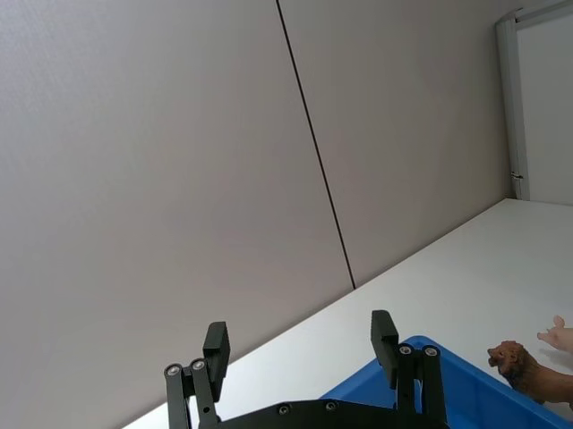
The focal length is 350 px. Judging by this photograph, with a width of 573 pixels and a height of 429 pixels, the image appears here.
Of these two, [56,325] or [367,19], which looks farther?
[367,19]

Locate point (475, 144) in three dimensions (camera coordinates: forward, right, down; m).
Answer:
(0.688, 0.369, -0.128)

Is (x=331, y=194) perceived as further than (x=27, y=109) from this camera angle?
Yes

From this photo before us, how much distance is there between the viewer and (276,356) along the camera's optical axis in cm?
49.6

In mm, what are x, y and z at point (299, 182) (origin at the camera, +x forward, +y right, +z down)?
(532, 17, -40)

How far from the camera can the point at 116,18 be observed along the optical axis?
15.55 inches

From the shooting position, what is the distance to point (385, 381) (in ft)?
1.114

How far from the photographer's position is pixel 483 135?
0.694 meters

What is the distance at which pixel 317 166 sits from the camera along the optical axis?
1.777ft

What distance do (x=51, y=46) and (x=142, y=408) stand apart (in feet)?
1.472

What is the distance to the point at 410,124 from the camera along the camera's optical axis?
0.608 m

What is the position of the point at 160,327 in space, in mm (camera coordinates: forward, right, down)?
(460, -167, 155)

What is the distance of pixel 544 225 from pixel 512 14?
14.77 inches

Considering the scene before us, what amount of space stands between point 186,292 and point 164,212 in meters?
0.113

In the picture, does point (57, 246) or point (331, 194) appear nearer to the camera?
point (57, 246)

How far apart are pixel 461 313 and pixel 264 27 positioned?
47.0cm

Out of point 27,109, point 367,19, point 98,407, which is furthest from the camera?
point 367,19

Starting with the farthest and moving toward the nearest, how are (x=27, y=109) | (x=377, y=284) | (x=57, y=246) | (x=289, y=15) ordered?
1. (x=377, y=284)
2. (x=289, y=15)
3. (x=57, y=246)
4. (x=27, y=109)

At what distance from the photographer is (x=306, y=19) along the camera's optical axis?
49.6 cm

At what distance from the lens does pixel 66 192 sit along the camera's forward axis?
1.295 ft

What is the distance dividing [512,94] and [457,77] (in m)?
0.119

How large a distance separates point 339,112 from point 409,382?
45.9cm

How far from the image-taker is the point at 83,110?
1.287ft
